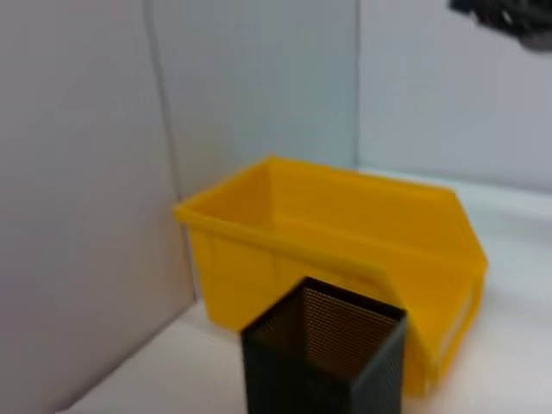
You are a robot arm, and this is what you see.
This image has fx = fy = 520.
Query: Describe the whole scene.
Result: A yellow open-topped plastic bin sits on a white surface near pale grey-white walls. In front of it stands a black, square, open-topped mesh holder. Part of a dark object shows at the top right corner.
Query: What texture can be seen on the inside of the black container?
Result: A fine mesh
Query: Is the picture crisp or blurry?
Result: Blurry
Query: How far from the camera would you say the pen holder @ column 328, row 357 is?
Result: 350 millimetres
